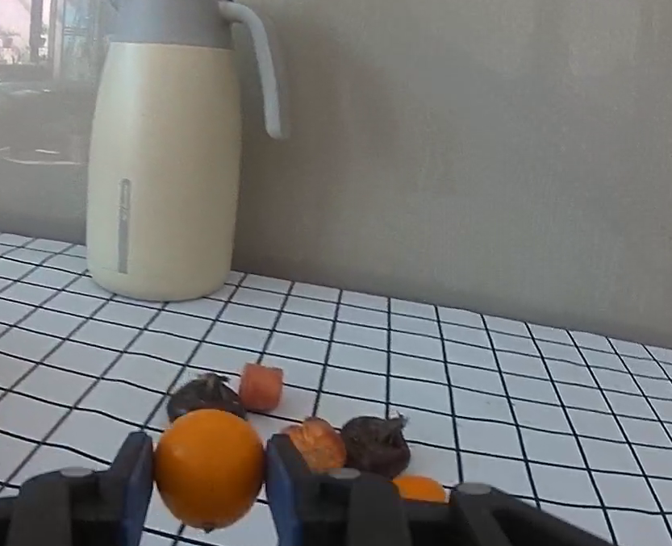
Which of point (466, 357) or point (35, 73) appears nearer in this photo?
point (466, 357)

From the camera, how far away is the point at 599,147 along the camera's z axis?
1.826 feet

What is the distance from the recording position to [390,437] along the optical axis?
32.6 cm

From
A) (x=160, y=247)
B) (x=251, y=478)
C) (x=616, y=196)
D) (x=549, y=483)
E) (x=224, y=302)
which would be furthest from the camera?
(x=616, y=196)

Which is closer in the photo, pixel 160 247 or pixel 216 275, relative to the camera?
pixel 160 247

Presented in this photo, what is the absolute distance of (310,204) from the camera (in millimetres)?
600

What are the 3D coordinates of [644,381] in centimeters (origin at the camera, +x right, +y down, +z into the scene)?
(29.5, 9.4, 50.6)

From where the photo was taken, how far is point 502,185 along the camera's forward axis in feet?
1.895

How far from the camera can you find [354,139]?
22.75 inches

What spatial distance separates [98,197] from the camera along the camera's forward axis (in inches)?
18.70

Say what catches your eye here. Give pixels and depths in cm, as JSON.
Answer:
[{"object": "orange", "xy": [208, 468], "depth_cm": 12.8}]

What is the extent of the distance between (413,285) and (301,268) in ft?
0.382

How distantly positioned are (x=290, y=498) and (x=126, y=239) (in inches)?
16.05

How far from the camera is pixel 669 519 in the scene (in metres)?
0.319

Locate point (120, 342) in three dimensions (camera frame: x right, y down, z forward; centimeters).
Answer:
(-15.9, 5.1, 42.5)

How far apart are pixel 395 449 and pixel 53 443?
192 millimetres

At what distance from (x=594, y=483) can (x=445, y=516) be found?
315mm

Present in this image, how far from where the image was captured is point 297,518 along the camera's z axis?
0.097 metres
